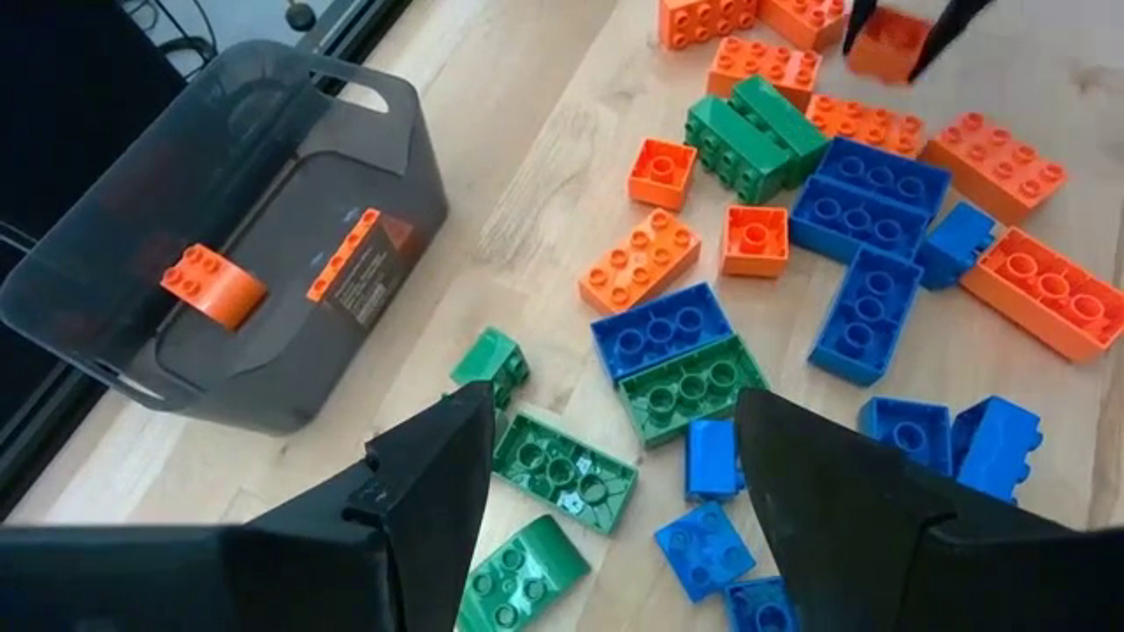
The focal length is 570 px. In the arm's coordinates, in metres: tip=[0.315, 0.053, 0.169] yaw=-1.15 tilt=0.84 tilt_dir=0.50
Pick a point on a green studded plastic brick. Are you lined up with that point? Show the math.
Green studded plastic brick: pixel (548, 464)
Going straight down, the gripper lands at: (626, 540)
Offset right in the picture ≈ -0.035 m
Offset up in the picture ≈ 0.033 m
Picture right, in the arm's axes = (cos(yaw), sin(yaw)) = (cos(-1.15), sin(-1.15)) = (0.408, -0.913)
Picture up, in the arm's axes = (-sin(yaw), cos(yaw)) = (0.913, 0.408)
Move = offset right × picture right + offset up × picture up = -0.035 × (0.408, -0.913) + 0.033 × (0.913, 0.408) = (0.016, 0.045) m
New position = tip + move = (0.315, 0.053) + (0.016, 0.045) = (0.331, 0.098) m
Length of the move = √(0.016² + 0.045²) = 0.048 m
Lined up (within 0.02 m)? 0.048 ≥ 0.02, so no
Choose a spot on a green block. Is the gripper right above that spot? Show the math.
Green block: pixel (743, 157)
Going straight down, the gripper lands at: (626, 540)
Offset right in the picture ≈ 0.075 m
Offset up in the picture ≈ 0.195 m
Picture right, in the arm's axes = (cos(yaw), sin(yaw)) = (cos(-1.15), sin(-1.15)) = (0.408, -0.913)
Picture up, in the arm's axes = (-sin(yaw), cos(yaw)) = (0.913, 0.408)
Move = offset right × picture right + offset up × picture up = 0.075 × (0.408, -0.913) + 0.195 × (0.913, 0.408) = (0.209, 0.011) m
New position = tip + move = (0.315, 0.053) + (0.209, 0.011) = (0.524, 0.064) m
Length of the move = √(0.209² + 0.011²) = 0.209 m
Lined up (within 0.02 m)? 0.209 ≥ 0.02, so no
